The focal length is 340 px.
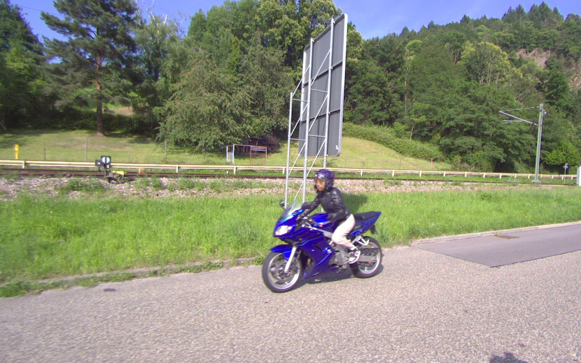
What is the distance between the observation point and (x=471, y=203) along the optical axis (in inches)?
514

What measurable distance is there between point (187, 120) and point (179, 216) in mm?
33758

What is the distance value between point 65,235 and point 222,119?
99.7 ft

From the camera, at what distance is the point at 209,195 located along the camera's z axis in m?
10.6

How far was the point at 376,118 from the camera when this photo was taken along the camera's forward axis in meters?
68.0

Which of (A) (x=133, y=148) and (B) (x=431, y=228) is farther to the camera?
(A) (x=133, y=148)

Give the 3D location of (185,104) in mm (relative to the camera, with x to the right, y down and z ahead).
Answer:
(-10274, -7285, 33435)

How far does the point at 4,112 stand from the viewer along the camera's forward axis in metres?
38.4

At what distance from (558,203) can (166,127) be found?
3358cm

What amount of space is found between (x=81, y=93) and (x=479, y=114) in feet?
166

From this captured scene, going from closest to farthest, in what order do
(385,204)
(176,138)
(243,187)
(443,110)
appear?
(385,204)
(243,187)
(176,138)
(443,110)

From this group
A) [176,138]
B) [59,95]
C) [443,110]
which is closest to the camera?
[176,138]

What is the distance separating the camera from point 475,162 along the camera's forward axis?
4667 cm

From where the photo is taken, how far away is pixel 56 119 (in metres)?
40.5

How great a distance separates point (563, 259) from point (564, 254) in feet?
2.36

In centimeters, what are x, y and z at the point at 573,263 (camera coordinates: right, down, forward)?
(512, 143, 591)

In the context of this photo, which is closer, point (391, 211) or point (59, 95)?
point (391, 211)

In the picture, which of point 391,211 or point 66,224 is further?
point 66,224

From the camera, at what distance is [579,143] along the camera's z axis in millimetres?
71460

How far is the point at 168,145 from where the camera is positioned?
34641 millimetres

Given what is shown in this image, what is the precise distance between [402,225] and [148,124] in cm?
4388

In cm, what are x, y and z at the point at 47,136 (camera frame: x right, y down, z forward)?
(-2496, -443, 3546)

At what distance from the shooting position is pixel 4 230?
5606 mm
